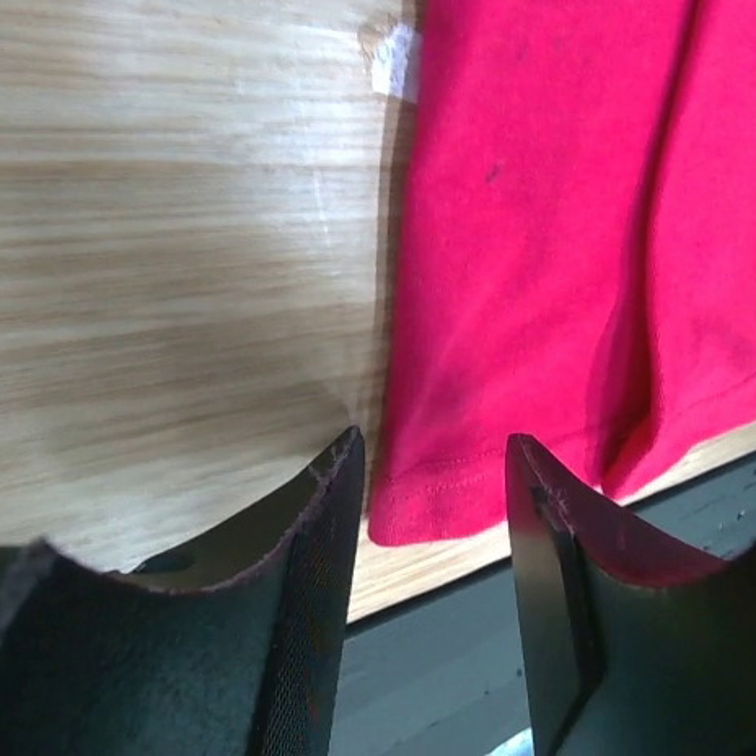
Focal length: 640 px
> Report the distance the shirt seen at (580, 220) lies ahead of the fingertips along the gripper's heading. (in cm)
approx. 4.7 cm
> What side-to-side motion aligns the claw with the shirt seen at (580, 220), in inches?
1.4 in right
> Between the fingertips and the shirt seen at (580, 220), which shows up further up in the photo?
the shirt seen at (580, 220)
